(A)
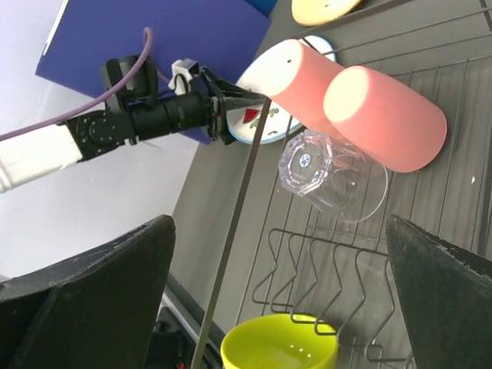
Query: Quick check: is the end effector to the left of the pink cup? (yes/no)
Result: Yes.
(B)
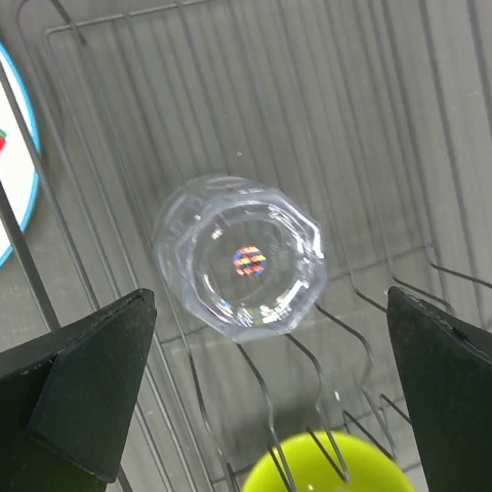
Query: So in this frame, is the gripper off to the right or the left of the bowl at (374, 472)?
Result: Left.
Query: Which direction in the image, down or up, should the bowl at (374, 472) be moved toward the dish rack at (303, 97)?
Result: Up.
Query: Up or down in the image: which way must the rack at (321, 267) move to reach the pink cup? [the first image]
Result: Up.
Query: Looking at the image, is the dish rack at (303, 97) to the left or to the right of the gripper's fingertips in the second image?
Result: Right.
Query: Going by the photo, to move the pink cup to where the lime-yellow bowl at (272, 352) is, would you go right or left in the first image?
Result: Left.
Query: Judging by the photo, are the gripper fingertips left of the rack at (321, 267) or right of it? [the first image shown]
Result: Left.
